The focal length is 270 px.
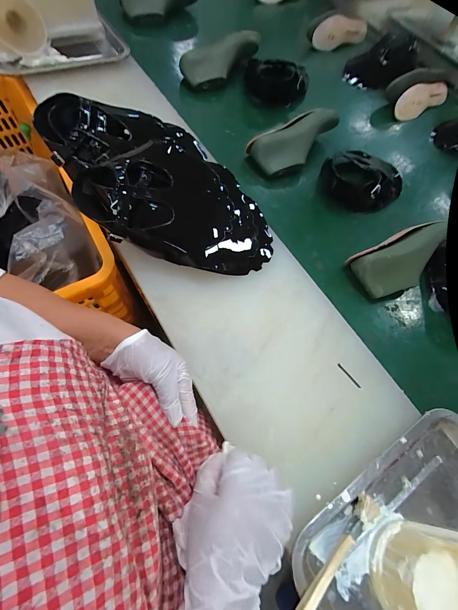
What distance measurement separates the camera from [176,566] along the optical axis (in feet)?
0.928

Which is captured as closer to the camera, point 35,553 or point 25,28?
point 35,553

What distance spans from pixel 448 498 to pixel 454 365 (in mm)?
236

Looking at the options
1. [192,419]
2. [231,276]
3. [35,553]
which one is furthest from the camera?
[231,276]

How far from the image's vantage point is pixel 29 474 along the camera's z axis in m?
0.163

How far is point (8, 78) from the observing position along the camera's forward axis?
57.9 centimetres

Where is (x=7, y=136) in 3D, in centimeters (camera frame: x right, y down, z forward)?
(-57.7, -43.9, 69.7)

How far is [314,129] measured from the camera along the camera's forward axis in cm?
60.0

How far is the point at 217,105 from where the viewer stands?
0.766 m

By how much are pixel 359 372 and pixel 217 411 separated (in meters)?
0.212

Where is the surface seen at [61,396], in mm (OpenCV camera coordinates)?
(-121, 66, 197)

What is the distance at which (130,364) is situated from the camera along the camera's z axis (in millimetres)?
302

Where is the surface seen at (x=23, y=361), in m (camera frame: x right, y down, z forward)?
(-0.145, 0.039, 0.191)

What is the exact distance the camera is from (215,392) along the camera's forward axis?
14.22 inches

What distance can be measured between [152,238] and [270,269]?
19.1cm

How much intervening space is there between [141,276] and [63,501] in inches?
11.67

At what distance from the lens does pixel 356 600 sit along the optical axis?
0.975ft

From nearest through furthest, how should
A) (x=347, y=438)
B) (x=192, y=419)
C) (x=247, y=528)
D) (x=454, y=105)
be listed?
(x=247, y=528) < (x=192, y=419) < (x=347, y=438) < (x=454, y=105)

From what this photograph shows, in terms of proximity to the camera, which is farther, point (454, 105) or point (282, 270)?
point (454, 105)

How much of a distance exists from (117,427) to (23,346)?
0.109m

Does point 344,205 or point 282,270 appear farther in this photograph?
point 344,205

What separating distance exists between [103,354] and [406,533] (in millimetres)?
392

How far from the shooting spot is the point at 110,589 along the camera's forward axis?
0.527 feet
